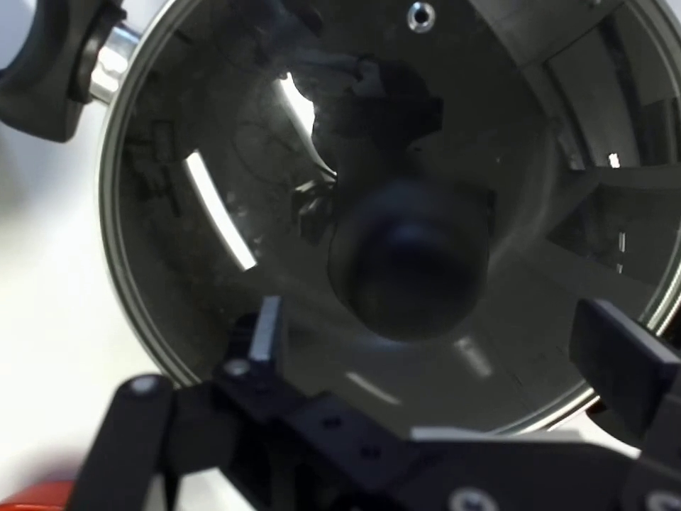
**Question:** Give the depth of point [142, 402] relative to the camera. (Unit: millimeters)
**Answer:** 102 millimeters

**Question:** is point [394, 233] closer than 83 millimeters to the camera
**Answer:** No

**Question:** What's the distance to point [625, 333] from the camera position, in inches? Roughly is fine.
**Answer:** 5 inches

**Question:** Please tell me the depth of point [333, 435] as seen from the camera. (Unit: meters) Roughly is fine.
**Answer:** 0.09 meters

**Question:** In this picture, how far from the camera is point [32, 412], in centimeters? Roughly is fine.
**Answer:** 37 centimeters

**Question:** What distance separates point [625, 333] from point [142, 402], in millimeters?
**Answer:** 118 millimeters

